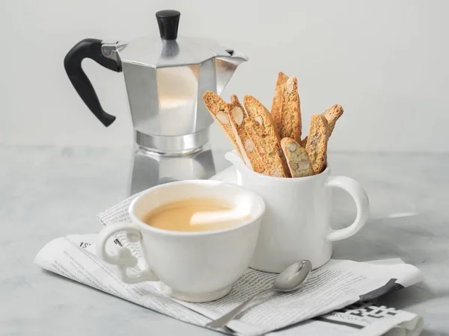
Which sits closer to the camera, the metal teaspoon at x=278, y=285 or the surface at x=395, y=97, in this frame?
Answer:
The metal teaspoon at x=278, y=285.
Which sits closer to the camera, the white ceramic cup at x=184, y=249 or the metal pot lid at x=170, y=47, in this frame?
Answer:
The white ceramic cup.
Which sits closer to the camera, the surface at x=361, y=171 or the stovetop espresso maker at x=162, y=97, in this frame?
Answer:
The stovetop espresso maker at x=162, y=97.
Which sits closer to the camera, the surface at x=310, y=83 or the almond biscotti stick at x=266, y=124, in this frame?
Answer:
The almond biscotti stick at x=266, y=124.
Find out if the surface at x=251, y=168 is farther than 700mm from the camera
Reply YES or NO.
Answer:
YES.
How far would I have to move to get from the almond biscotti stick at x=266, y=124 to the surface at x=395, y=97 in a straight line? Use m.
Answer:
0.426m.
